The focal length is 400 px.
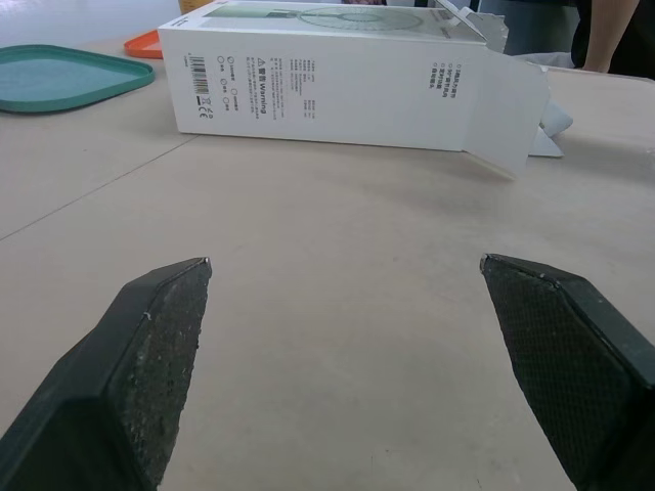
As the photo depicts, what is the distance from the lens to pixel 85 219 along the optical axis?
243 millimetres

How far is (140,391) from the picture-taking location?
0.062 metres

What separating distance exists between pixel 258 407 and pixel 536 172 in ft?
0.899

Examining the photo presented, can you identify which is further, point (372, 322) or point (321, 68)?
point (321, 68)

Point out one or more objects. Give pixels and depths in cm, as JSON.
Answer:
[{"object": "box", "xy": [318, 72], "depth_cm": 30.6}]

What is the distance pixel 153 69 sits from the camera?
45.8 cm

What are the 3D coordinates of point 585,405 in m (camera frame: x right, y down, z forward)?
(0.042, 0.026, 0.065)

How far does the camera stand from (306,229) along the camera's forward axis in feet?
0.784

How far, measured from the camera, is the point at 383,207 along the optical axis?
263 millimetres

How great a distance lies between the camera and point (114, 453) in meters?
0.057

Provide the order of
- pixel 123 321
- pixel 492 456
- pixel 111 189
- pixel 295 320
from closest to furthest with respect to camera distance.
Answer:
1. pixel 123 321
2. pixel 492 456
3. pixel 295 320
4. pixel 111 189

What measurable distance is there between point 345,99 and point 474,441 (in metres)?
0.259

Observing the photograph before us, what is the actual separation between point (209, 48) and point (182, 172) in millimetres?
96

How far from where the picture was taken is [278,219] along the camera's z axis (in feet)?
0.809

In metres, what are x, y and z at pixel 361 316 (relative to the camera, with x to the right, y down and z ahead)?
(0.015, 0.032, 0.184)

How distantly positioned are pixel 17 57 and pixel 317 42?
0.427 meters

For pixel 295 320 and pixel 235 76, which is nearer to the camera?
pixel 295 320

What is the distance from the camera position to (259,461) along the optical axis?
0.131 meters
